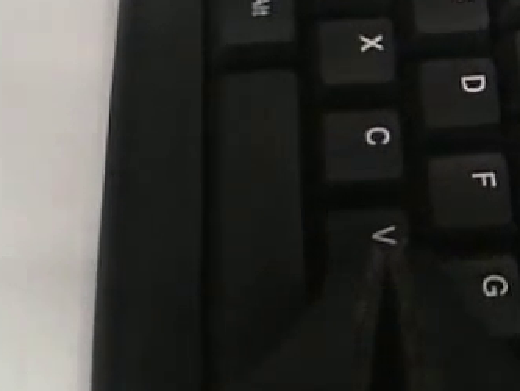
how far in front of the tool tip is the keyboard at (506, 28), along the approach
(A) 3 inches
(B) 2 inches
(B) 2 inches
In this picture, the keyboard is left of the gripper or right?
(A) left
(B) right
(B) right
